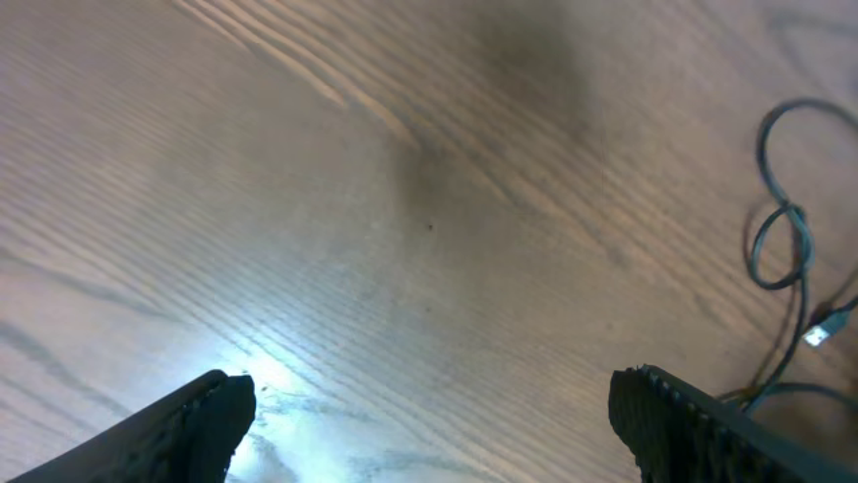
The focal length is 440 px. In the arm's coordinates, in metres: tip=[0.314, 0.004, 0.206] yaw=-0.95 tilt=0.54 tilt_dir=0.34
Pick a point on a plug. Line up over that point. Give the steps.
Plug: at (826, 328)
Going straight down, the gripper lands at: (379, 309)
Gap right in the picture: about 0.359 m
Gap up in the picture: about -0.016 m
Picture right, in the arm's axes = (cos(yaw), sin(yaw)) = (cos(-0.95), sin(-0.95)) = (0.582, -0.813)
Picture up, in the arm's axes = (-sin(yaw), cos(yaw)) = (0.813, 0.582)
Move = gap right * picture right + gap up * picture up = 0.359 * (0.582, -0.813) + (-0.016) * (0.813, 0.582) = (0.196, -0.301) m
New position = tip + move = (0.314, 0.004) + (0.196, -0.301) = (0.510, -0.297) m
Distance to move = sqrt(0.196^2 + (-0.301)^2) = 0.359 m
Already lined up (within 0.02 m)? 0.359 >= 0.02, so no
